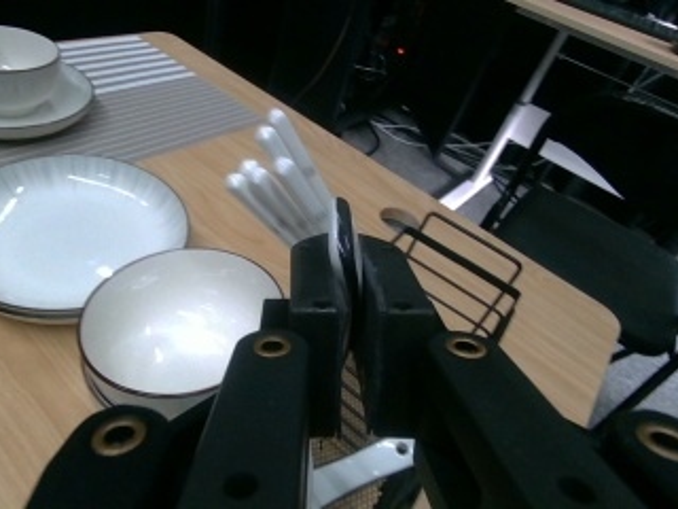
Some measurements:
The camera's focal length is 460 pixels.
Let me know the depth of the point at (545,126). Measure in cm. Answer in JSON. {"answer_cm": 81.0}
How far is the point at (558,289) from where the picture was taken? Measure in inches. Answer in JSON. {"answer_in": 21.2}
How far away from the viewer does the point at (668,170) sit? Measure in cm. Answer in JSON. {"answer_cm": 72.6}
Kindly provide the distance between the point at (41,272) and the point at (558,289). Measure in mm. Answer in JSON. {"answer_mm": 516}
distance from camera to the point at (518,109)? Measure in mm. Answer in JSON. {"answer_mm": 1766}
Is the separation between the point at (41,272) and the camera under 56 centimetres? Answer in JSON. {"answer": true}
